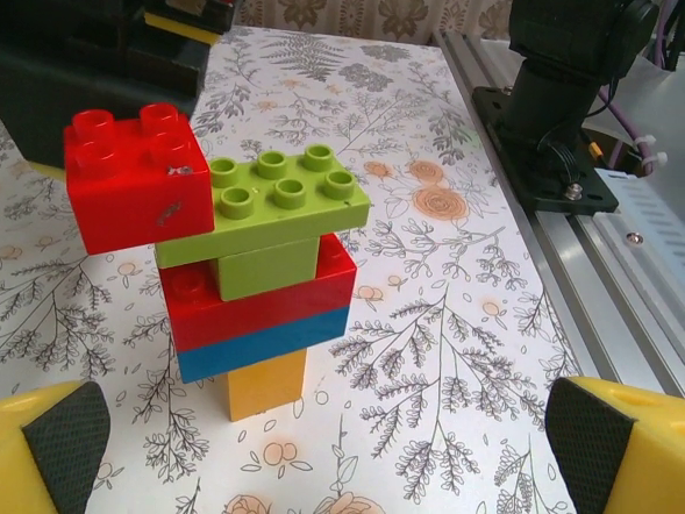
(1) If image x increased to the left instead, would the x of the red lego brick at (138, 171) minus the x of the green brick at (272, 200) be negative or positive?
Solution: positive
(2) Suppose I flip the picture like a mirror. Where does the green brick at (272, 200) land relative to the red lego brick at (138, 171): right or left?
Solution: left
